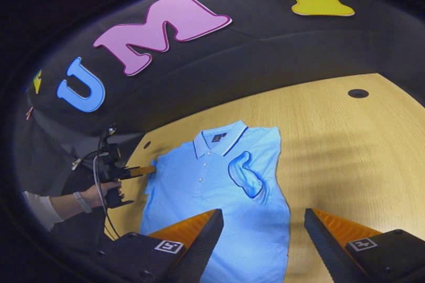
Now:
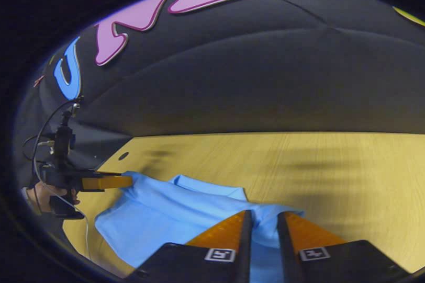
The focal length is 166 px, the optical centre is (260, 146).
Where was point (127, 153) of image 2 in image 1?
[149, 142]
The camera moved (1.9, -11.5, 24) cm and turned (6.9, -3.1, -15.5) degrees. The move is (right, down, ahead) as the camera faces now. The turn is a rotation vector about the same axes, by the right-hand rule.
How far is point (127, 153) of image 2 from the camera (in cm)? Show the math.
Match in image 1: (149, 142)
Lens distortion: too large to triangulate
Depth: about 49.6 cm
